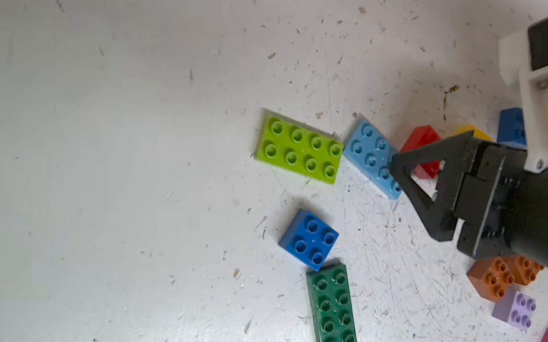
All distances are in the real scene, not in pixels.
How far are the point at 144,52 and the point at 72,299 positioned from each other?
15.1cm

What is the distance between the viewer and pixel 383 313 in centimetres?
31.0

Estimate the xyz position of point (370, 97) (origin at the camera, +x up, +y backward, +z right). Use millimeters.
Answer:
(57, -309, 82)

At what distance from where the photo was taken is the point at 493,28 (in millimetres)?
346

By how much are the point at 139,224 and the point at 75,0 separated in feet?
0.43

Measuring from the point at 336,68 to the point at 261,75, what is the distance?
0.06 metres

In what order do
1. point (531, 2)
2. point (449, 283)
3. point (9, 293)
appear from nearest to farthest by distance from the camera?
point (9, 293) → point (449, 283) → point (531, 2)

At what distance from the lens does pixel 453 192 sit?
23.5 centimetres

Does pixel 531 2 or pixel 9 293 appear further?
pixel 531 2

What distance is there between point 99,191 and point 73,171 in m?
0.02

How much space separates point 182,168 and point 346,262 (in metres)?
0.14

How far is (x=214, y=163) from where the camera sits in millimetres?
275

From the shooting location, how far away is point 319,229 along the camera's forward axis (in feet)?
0.90

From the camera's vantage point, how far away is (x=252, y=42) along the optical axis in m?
0.28

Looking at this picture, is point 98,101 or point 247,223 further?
point 247,223

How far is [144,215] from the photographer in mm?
263

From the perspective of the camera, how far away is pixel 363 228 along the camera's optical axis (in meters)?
0.31

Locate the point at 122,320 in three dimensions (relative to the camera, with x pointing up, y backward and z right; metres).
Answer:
(-0.091, -0.258, -0.094)

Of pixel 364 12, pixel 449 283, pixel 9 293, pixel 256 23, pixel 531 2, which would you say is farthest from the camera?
pixel 531 2

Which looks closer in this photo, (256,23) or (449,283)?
(256,23)

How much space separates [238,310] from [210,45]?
17.7cm

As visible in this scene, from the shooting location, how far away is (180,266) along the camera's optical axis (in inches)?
10.54

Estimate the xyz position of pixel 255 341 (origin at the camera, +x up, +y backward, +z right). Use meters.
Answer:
(-0.119, -0.281, -0.012)
